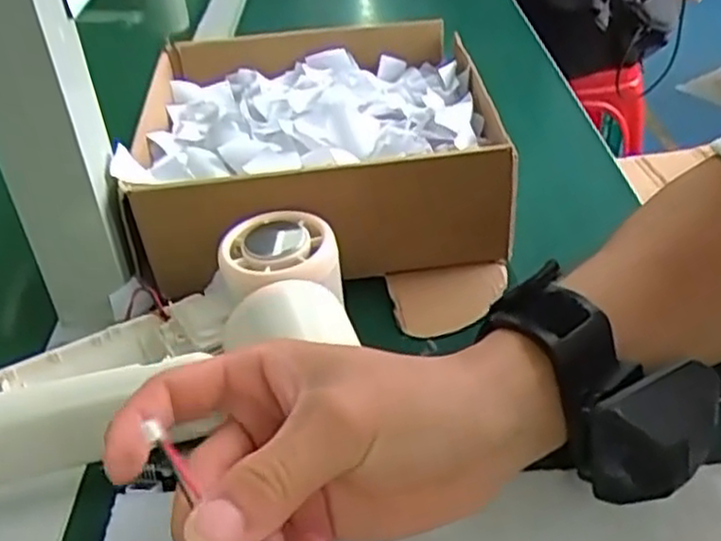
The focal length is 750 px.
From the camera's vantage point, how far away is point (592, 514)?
28.0 centimetres

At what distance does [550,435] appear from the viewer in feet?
0.890

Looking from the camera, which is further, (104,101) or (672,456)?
(104,101)

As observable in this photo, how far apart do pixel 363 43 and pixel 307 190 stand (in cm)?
21.8

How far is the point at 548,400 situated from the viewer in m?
0.267

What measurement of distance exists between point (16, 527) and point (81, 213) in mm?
147

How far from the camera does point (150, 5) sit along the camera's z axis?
0.935 m

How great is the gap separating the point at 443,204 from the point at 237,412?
18.1 cm

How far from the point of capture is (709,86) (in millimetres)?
2637

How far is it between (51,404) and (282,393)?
0.103m

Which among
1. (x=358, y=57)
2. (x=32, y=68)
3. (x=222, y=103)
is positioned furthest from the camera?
(x=358, y=57)

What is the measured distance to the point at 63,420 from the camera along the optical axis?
0.947 ft

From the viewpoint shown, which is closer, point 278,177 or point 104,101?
point 278,177

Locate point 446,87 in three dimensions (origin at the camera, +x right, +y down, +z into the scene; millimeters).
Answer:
(56, -120, 492)

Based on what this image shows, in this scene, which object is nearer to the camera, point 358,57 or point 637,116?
point 358,57

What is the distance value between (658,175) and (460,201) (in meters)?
1.069

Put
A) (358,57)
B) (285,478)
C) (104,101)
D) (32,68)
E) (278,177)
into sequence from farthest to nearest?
1. (104,101)
2. (358,57)
3. (278,177)
4. (32,68)
5. (285,478)

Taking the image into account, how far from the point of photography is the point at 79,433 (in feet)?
0.964

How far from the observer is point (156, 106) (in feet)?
1.604

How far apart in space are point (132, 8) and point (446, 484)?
85.4 centimetres

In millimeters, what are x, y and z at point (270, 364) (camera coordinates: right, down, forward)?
(-30, 31, 247)

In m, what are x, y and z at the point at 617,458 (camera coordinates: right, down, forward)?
(0.083, 0.061, 0.241)

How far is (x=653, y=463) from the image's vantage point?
0.236 m
